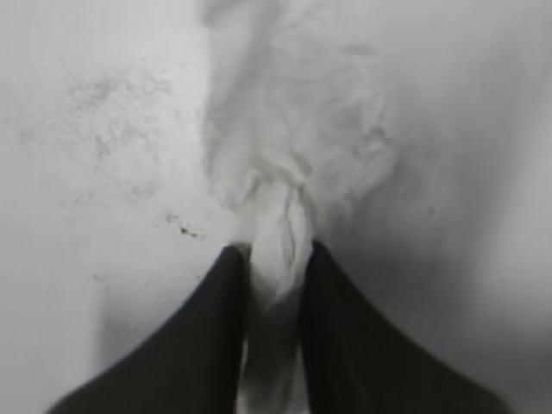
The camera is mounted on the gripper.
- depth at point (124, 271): 0.112 metres
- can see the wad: yes
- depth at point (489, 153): 0.105 metres
